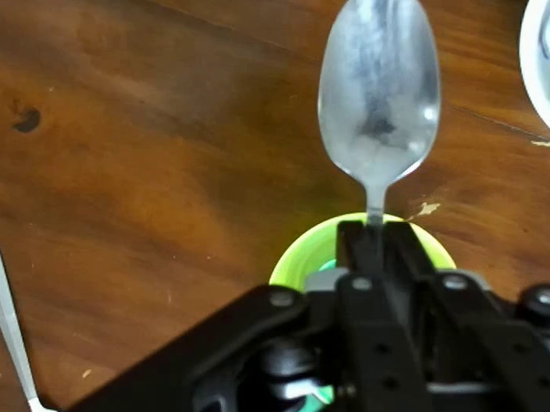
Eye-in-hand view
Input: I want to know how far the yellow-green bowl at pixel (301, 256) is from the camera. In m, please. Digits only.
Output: 0.341
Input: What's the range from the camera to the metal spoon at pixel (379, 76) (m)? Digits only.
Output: 0.173
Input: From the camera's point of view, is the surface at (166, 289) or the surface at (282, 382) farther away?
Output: surface at (166, 289)
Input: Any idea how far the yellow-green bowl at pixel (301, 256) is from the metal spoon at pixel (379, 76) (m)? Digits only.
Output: 0.182
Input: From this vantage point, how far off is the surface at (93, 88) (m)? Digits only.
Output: 0.368
